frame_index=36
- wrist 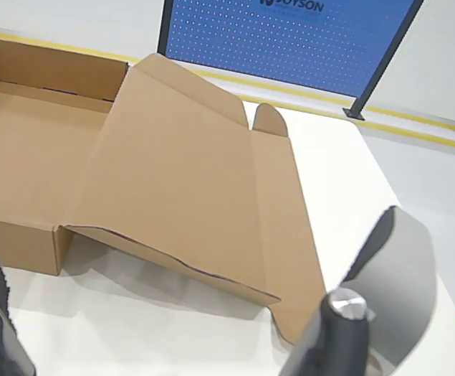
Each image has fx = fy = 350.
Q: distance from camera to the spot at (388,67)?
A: around 2.54m
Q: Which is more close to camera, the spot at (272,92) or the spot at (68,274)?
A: the spot at (68,274)
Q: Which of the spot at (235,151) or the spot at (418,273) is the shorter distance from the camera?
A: the spot at (418,273)
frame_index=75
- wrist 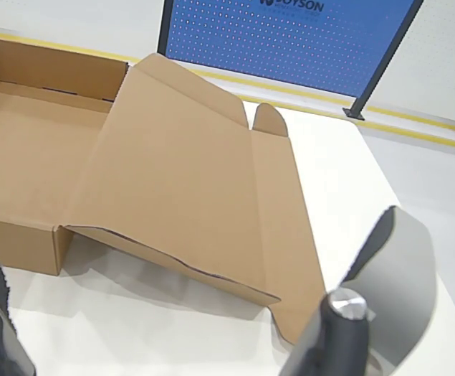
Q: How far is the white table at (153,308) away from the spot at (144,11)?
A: around 2.35m
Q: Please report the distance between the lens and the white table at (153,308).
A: around 0.29m
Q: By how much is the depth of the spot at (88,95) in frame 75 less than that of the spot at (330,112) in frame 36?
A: 2.06m
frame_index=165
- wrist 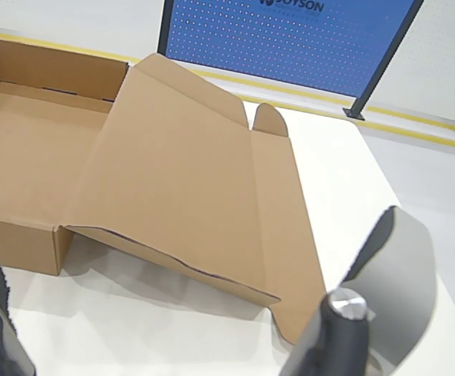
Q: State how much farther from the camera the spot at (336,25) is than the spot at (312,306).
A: around 2.02m
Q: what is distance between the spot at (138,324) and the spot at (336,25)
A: around 2.49m
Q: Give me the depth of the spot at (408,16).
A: around 2.34m
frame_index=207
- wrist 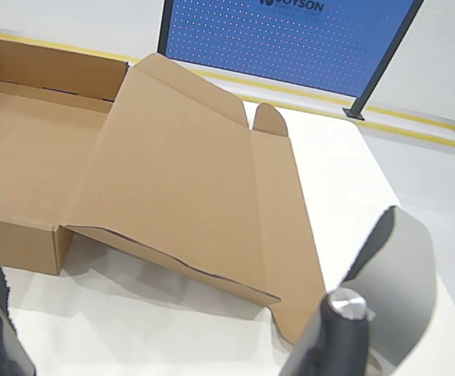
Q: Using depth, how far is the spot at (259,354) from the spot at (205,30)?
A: around 2.36m
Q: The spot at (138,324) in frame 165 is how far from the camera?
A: around 0.28m
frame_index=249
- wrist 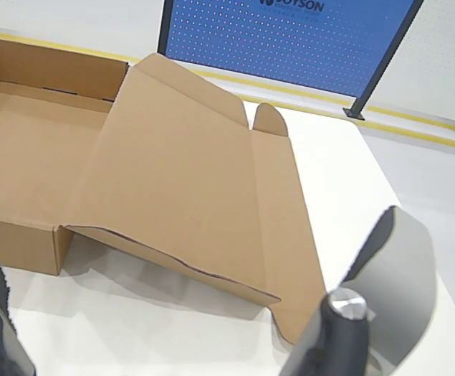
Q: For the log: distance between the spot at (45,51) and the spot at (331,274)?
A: around 0.47m
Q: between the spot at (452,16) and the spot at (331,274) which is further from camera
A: the spot at (452,16)
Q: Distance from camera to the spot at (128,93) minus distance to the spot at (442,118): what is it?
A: around -2.39m
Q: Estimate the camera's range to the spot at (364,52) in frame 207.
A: around 2.48m
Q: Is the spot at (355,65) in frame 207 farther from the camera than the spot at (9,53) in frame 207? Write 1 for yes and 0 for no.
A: 1
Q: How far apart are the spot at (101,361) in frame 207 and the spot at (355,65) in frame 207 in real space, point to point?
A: around 2.66m
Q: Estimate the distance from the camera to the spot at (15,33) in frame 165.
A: around 2.23m
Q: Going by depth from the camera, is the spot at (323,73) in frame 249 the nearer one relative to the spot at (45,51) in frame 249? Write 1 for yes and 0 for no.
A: 0
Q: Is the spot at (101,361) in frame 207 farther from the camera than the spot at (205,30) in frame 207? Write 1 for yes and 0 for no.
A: 0
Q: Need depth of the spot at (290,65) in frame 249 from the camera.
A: around 2.52m
